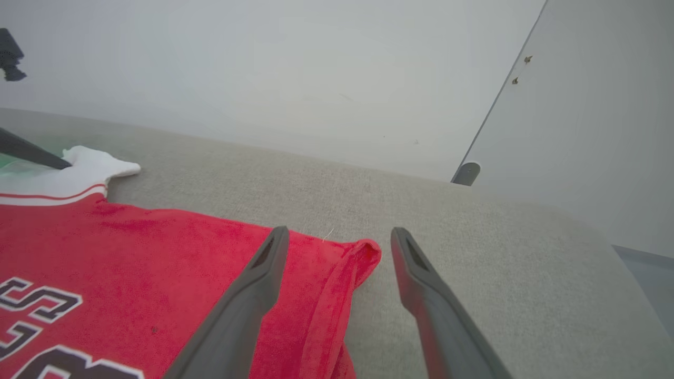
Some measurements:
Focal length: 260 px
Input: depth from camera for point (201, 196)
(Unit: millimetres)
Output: 283 millimetres
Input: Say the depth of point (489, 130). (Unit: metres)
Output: 0.540 metres
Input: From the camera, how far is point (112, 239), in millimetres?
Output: 228 millimetres
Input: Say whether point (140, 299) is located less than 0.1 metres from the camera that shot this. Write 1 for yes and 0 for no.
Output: 0
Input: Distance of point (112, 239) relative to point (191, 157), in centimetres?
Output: 13.9 centimetres
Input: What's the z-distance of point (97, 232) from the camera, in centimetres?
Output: 23.0 centimetres
